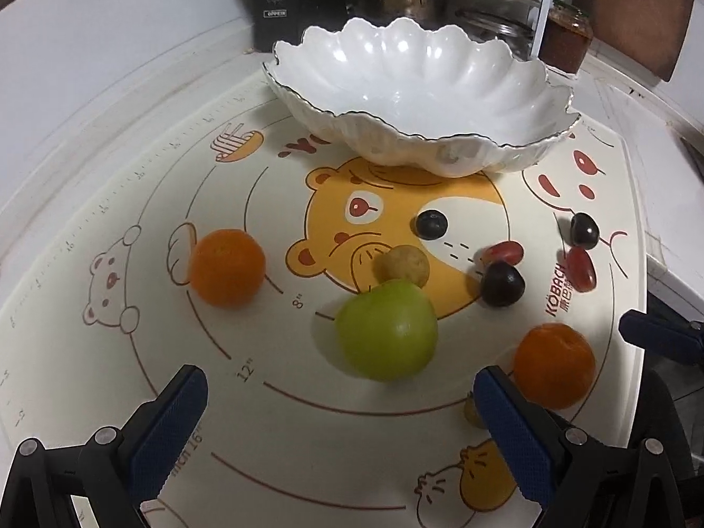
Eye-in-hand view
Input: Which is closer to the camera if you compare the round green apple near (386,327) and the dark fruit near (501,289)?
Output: The round green apple
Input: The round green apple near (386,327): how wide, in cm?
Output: 4.5cm
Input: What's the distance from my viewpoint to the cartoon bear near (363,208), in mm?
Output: 226mm
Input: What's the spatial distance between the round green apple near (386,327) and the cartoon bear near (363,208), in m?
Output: 0.114m
